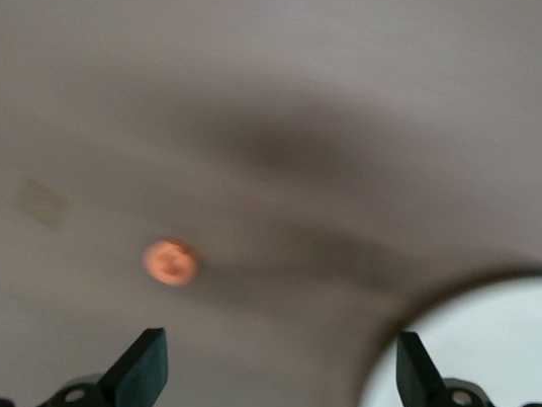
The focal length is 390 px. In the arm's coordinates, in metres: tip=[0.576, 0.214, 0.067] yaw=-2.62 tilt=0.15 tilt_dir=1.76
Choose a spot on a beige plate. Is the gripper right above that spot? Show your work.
Beige plate: pixel (511, 358)
Spot straight below the gripper: (297, 265)
Offset right in the image ≈ 0.131 m
Offset up in the image ≈ -0.059 m
Image right, in the arm's axes = (cos(yaw), sin(yaw)) = (cos(-2.62), sin(-2.62)) = (-0.867, -0.498)
Image up, in the arm's axes = (-sin(yaw), cos(yaw)) = (0.498, -0.867)
Move = offset right × image right + offset up × image up = 0.131 × (-0.867, -0.498) + (-0.059) × (0.498, -0.867) = (-0.143, -0.014) m
New position = tip + move = (0.576, 0.214) + (-0.143, -0.014) = (0.433, 0.200) m
Length of the move = √((-0.143)² + (-0.014)²) = 0.144 m
Lined up (within 0.02 m)? 0.144 ≥ 0.02, so no
